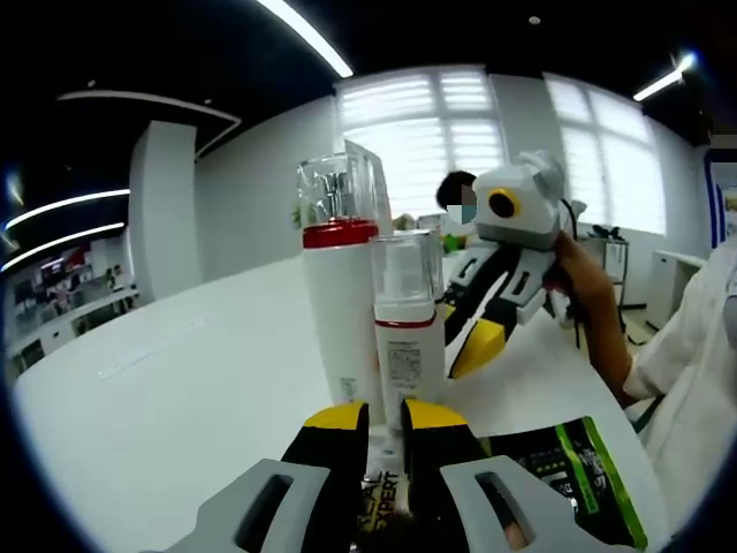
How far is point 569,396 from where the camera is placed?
0.436 feet

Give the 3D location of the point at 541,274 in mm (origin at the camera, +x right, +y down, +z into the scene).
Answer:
(128, -13, 164)

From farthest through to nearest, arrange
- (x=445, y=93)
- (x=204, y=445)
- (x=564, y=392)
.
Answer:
(x=445, y=93), (x=564, y=392), (x=204, y=445)

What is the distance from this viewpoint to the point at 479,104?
5.935ft

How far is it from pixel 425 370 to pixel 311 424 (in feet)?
0.202

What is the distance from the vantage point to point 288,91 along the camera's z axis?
2.054 metres

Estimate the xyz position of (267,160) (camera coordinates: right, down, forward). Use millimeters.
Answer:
(-1379, -1592, 2448)

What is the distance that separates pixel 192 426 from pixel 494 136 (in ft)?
8.947

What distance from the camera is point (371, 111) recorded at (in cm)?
210.0

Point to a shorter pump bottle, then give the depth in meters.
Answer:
(408, 335), 0.112 meters

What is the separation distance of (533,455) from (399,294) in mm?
123

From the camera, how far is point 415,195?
223.5cm

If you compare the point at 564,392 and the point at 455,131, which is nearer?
the point at 564,392

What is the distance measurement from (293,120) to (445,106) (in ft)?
5.730

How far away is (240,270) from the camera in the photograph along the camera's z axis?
2.905 meters

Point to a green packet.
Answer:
(570, 472)

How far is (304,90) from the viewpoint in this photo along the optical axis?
2082 mm

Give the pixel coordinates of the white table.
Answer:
[174, 369]

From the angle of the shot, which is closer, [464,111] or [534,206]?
[534,206]

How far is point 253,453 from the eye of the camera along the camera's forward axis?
119mm

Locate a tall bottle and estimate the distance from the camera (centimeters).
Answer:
[341,305], 12.5 centimeters
